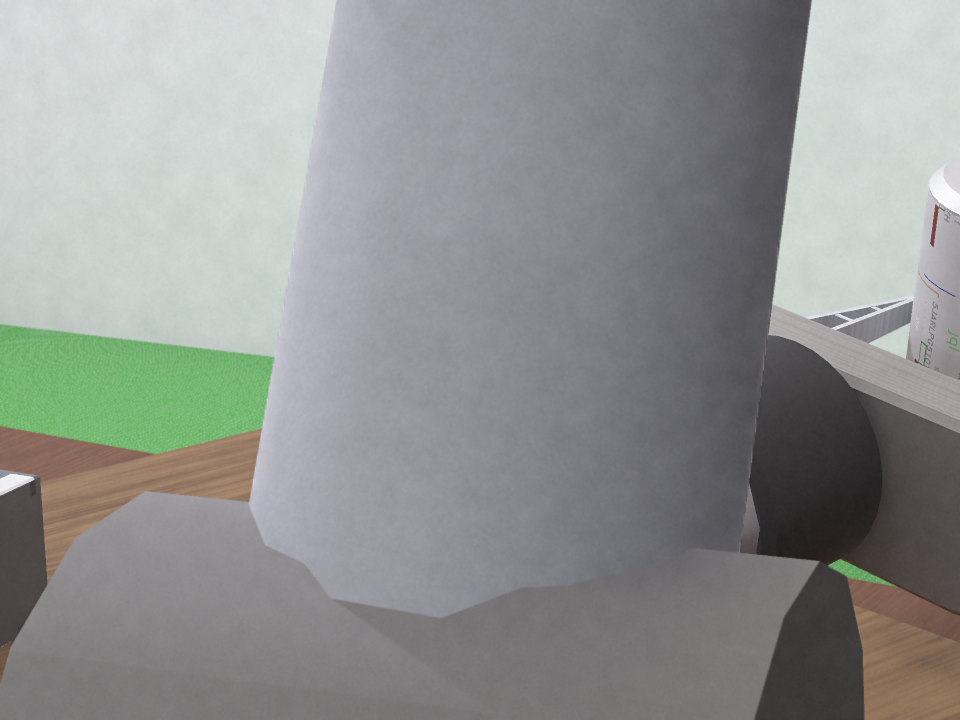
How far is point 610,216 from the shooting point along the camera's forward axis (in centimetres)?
29.5

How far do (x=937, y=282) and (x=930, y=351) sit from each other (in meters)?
0.024

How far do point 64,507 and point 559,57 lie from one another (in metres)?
0.749

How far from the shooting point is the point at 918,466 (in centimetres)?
68.9

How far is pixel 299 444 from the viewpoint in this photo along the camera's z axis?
11.86 inches

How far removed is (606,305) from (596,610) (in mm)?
38

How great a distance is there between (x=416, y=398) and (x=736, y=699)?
5.5 cm

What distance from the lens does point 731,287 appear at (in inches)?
12.01

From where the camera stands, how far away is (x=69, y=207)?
4316 mm

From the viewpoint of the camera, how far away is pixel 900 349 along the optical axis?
12.050 feet

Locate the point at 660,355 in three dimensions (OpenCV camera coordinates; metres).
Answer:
(0.022, -0.001, 0.296)

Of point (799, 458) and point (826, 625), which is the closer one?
point (826, 625)

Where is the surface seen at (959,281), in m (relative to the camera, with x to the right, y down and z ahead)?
(0.153, -0.025, 0.768)

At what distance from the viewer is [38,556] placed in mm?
880

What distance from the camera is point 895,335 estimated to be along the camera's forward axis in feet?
12.044

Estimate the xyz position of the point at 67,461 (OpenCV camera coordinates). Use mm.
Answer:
(-184, 45, 1080)

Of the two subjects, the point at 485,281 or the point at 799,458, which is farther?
the point at 799,458

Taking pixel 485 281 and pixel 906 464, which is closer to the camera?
pixel 485 281

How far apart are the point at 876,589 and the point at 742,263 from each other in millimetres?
620

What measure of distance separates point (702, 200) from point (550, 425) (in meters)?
0.036

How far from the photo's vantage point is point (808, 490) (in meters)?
0.673
